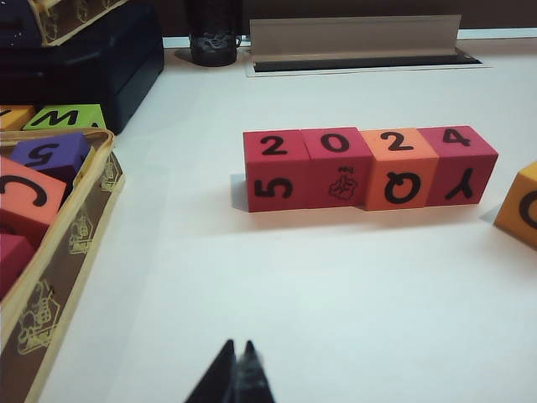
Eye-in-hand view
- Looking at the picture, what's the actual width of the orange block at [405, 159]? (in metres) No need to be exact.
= 0.05
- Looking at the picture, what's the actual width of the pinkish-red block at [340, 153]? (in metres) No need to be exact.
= 0.05
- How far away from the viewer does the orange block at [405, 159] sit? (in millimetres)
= 299
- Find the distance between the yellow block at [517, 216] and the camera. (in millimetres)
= 294
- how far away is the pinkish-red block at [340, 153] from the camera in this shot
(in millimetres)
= 305
